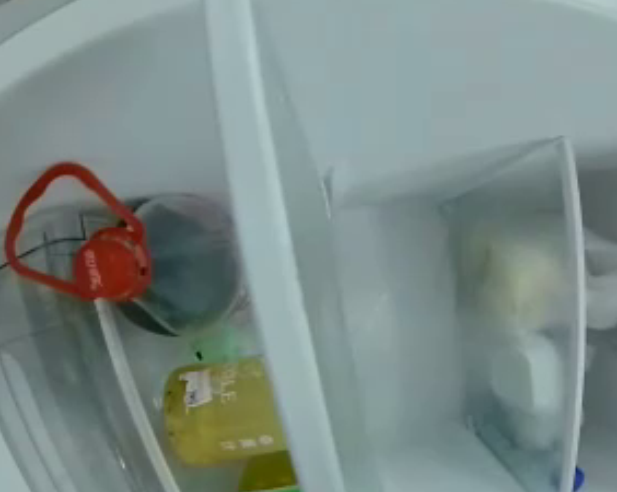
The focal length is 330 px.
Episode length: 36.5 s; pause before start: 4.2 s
### Estimate the depth separation of the spot at pixel 506,267 relative to the spot at 263,197. Answer in a sentence.
The additional distance from the camera to the spot at pixel 506,267, beyond the spot at 263,197, is 23.6 centimeters.

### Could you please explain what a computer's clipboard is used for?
It temporarily holds copied or cut data so that it can be pasted elsewhere.

### How far does the spot at pixel 233,132 lie from the point of view of this shot? Answer in a sentence.
In camera coordinates, the spot at pixel 233,132 has a depth of 7.4 centimeters.

### Please report the distance between the lens and the spot at pixel 298,377. Answer in a sentence.
In camera coordinates, the spot at pixel 298,377 has a depth of 6.5 centimeters.

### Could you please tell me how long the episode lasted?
The episode lasted 36.5 seconds.

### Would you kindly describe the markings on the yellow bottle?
It has pale printed lettering and a small white label on it.

### Let me know the depth of the spot at pixel 261,180. Answer in a sentence.
The distance from the camera to the spot at pixel 261,180 is 7.2 centimeters.

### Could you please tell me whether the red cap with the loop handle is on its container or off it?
The red cap appears to be on its container.

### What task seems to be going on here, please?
Probably fetching or storing items in a fridge

